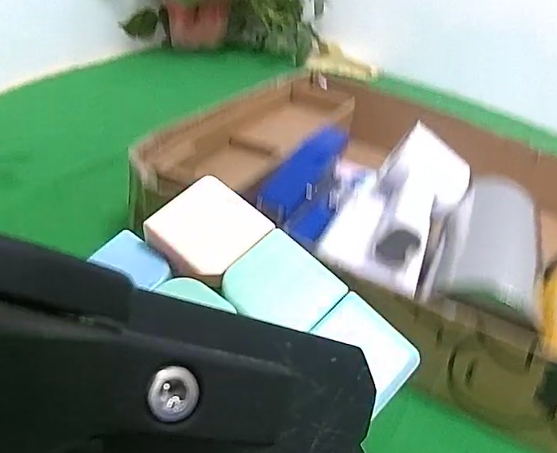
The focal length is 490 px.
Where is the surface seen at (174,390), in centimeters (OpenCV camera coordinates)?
(-1.3, 2.1, 6.0)

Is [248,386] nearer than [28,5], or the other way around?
[248,386]

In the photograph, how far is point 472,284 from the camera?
0.247 m

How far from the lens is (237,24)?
1059 millimetres

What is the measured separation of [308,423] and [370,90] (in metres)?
0.514

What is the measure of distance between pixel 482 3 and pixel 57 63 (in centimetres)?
84.9

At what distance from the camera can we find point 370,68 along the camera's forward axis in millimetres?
1022

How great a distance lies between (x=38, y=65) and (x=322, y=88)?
611mm

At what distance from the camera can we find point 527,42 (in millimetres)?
851

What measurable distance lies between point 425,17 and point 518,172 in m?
0.583

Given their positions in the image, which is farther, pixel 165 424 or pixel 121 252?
pixel 121 252

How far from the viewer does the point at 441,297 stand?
0.251 meters

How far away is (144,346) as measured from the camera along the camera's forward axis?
0.187 feet

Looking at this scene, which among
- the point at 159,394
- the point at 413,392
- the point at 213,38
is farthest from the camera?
the point at 213,38

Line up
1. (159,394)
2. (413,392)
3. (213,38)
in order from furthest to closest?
1. (213,38)
2. (413,392)
3. (159,394)

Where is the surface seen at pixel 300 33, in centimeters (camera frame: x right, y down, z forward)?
(5.5, -40.1, 97.3)

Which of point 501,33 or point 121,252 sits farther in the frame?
point 501,33

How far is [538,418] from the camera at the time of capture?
228mm

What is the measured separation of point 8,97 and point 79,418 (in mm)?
840

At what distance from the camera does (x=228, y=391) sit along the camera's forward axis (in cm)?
6.4

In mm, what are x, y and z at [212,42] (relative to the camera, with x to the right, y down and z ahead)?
(-131, -410, 1035)

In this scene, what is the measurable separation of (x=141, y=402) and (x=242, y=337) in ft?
0.068
